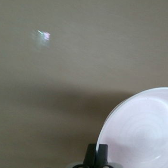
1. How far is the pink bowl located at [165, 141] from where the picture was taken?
Roughly 179 mm.
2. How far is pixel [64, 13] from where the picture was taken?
Roughly 282 mm.
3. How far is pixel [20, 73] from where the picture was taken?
Roughly 293 mm.
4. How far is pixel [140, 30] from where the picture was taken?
Roughly 278 mm.
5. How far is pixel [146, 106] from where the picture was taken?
Roughly 178 mm.
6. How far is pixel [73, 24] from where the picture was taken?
Roughly 283 mm.
